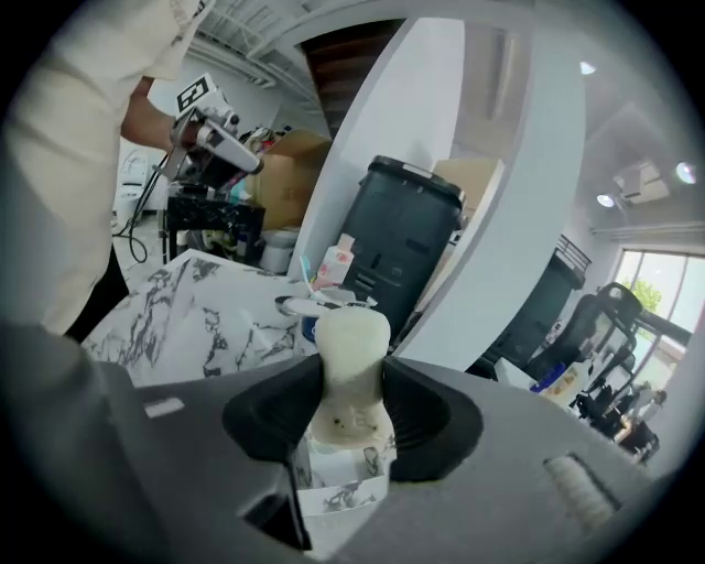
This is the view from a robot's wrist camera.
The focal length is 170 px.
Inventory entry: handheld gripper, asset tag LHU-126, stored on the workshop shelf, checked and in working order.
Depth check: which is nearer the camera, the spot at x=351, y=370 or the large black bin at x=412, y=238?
spot at x=351, y=370

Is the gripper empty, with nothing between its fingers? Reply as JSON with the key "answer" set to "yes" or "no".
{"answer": "no"}

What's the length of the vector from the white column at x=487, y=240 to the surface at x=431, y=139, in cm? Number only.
203

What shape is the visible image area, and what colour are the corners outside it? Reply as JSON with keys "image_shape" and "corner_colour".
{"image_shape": "round", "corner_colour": "black"}

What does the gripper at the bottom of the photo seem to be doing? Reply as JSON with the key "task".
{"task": "holding a pale, off-white object between its black fingers above a marble-patterned surface"}

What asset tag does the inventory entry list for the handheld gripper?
LHU-126

